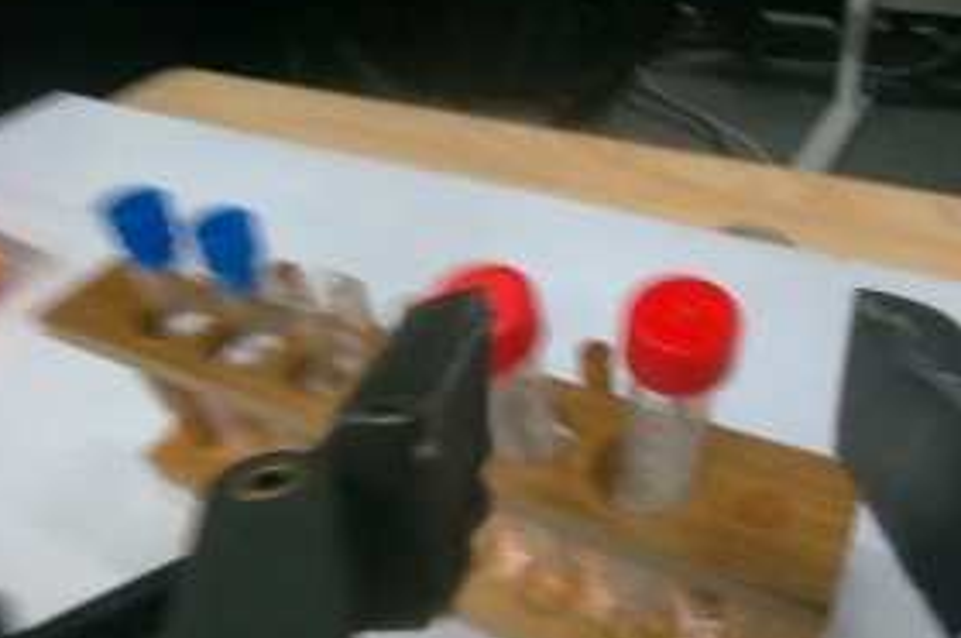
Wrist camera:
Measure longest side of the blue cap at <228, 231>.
0.02 meters
